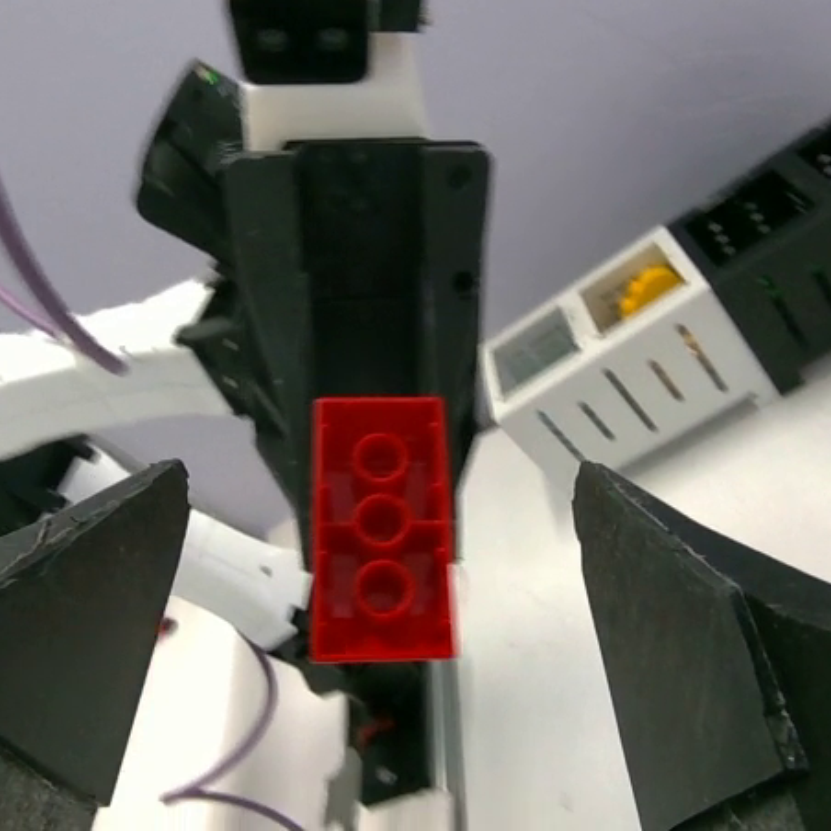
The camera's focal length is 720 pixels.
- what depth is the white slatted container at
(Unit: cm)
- The camera sees the white slatted container at a depth of 55.7 centimetres.
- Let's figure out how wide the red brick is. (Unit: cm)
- Measured across, the red brick comes to 3.3 centimetres.
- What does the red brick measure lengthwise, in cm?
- In real life, the red brick is about 6.1 centimetres long.
